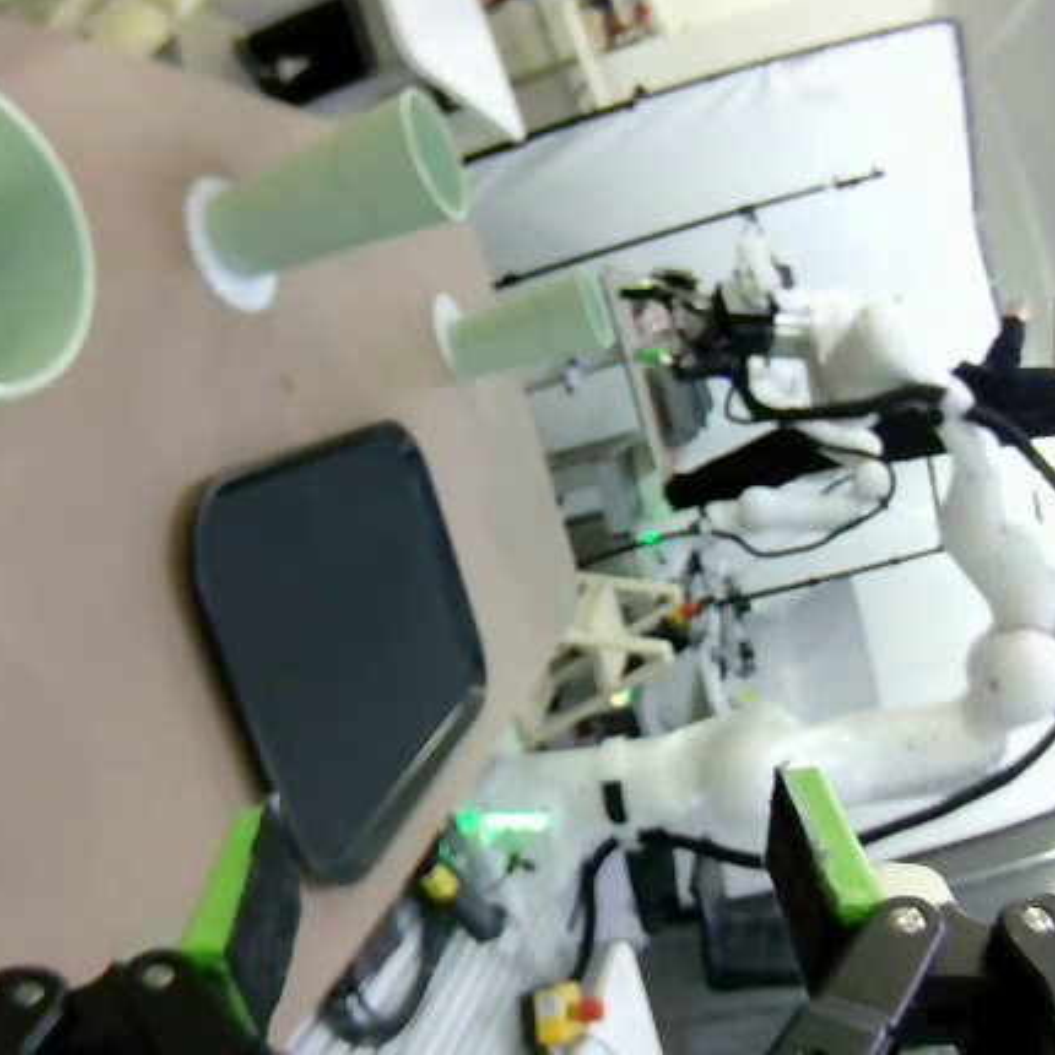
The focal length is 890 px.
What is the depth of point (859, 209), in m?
2.557
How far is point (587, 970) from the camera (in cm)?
120.1
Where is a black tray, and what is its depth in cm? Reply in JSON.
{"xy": [334, 607], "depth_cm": 60.6}
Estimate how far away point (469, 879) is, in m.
0.909
